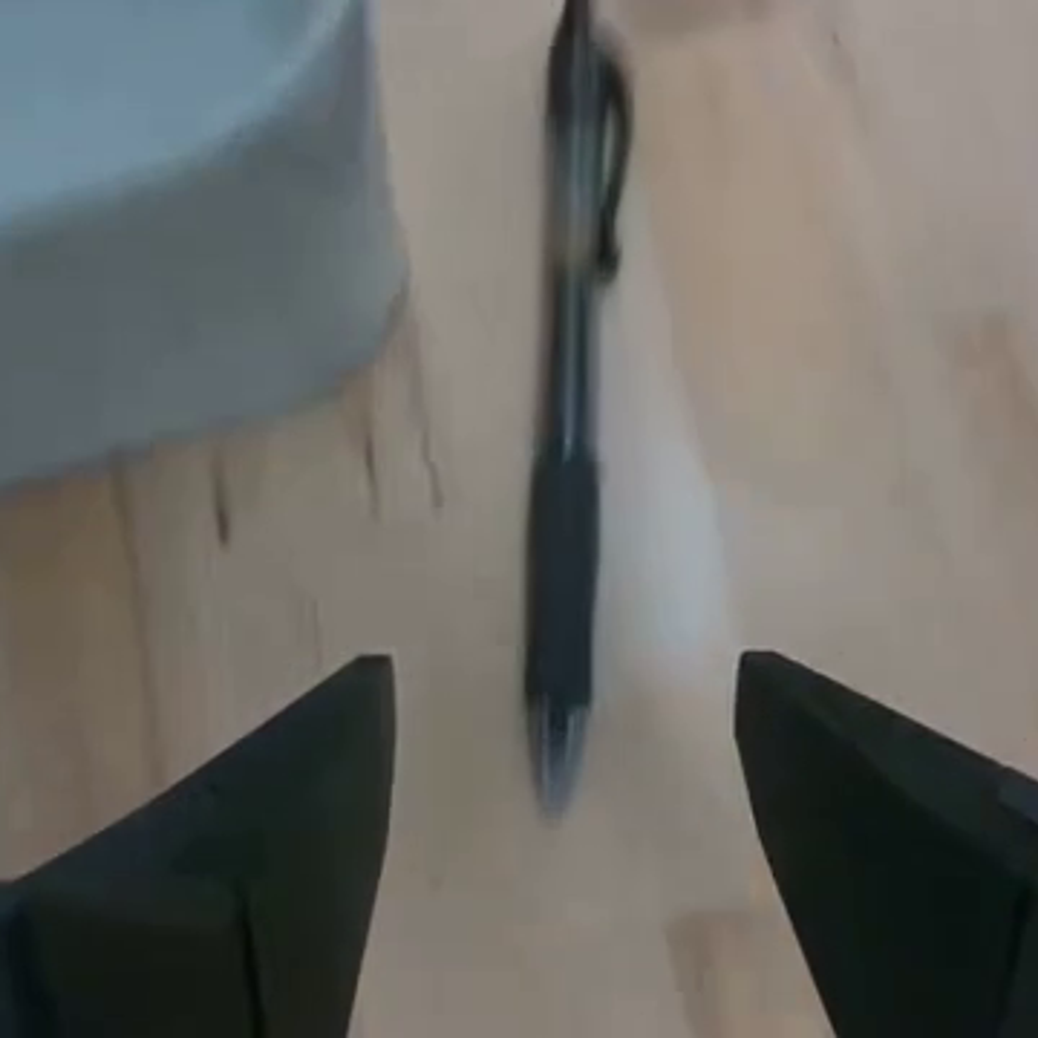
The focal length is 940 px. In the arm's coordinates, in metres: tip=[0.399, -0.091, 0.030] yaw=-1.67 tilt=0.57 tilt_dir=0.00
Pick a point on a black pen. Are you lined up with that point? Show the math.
Black pen: at (566, 433)
Where the gripper would land: (557, 695)
Gap right in the picture: about 0.003 m
Gap up in the picture: about 0.043 m
Picture right, in the arm's axes = (cos(yaw), sin(yaw)) = (cos(-1.67), sin(-1.67)) = (-0.099, -0.995)
Picture up, in the arm's axes = (-sin(yaw), cos(yaw)) = (0.995, -0.099)
Move = gap right * picture right + gap up * picture up = 0.003 * (-0.099, -0.995) + 0.043 * (0.995, -0.099) = (0.042, -0.007) m
Goal = tip + move = (0.399, -0.091) + (0.042, -0.007) = (0.441, -0.098) m
Distance to move = sqrt(0.042^2 + (-0.007)^2) = 0.043 m
Lined up (within 0.02 m)? 0.043 >= 0.02, so no
